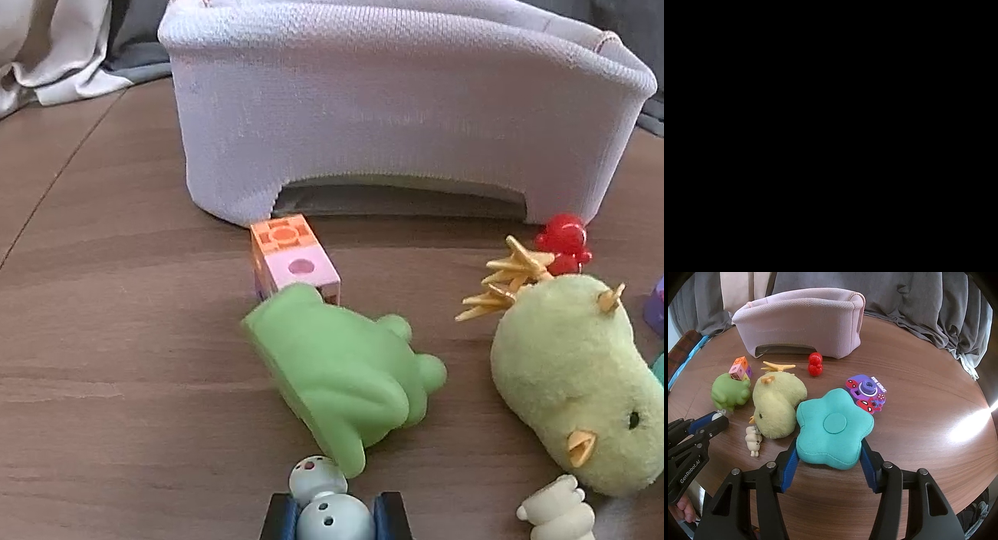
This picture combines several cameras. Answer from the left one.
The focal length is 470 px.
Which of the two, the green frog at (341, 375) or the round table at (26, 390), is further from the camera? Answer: The round table is deeper.
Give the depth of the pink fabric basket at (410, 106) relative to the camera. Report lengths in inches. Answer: Approximately 7.4 in.
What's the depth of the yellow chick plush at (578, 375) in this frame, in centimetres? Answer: Looks like 12.2 cm.
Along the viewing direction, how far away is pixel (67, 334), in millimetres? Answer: Maybe 180 mm.
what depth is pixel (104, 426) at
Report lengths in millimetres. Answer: About 147 mm.
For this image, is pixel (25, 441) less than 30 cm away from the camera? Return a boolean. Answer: True
